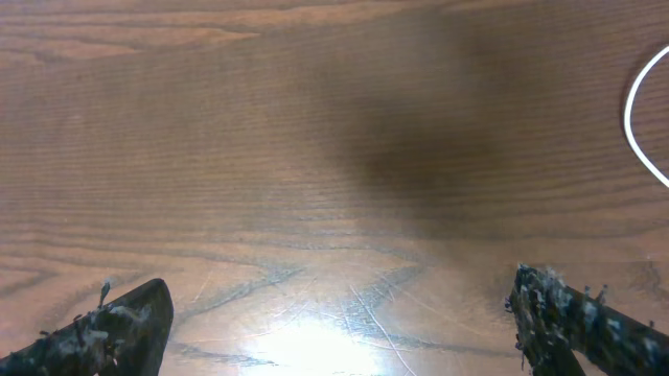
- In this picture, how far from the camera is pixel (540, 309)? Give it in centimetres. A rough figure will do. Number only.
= 8
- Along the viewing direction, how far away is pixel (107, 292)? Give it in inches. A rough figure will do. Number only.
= 10
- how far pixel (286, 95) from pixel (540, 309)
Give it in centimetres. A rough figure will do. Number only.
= 22
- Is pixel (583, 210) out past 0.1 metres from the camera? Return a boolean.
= true
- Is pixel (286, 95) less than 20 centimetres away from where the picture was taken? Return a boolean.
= false
